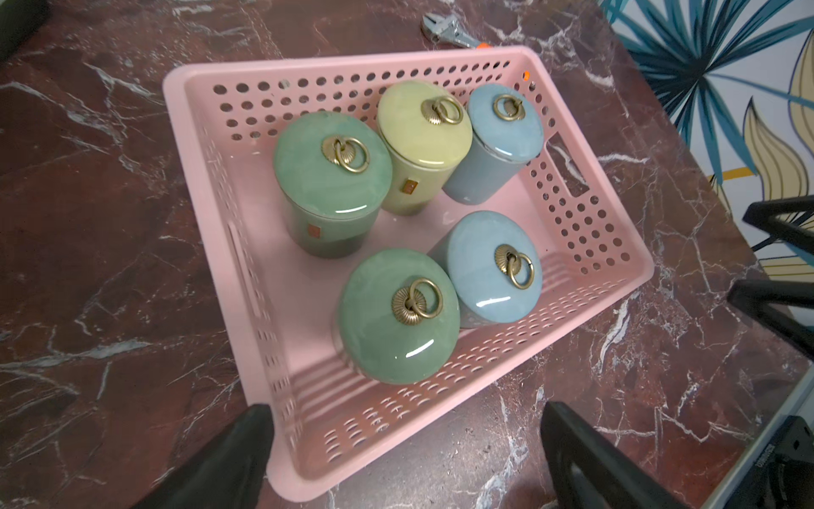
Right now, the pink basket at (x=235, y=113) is twenty-four centimetres from the gripper tips.
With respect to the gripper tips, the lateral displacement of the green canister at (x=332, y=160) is five centimetres to the left.
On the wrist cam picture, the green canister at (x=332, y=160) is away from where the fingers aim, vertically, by six centimetres up.
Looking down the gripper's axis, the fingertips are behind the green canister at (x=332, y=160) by thirteen centimetres.
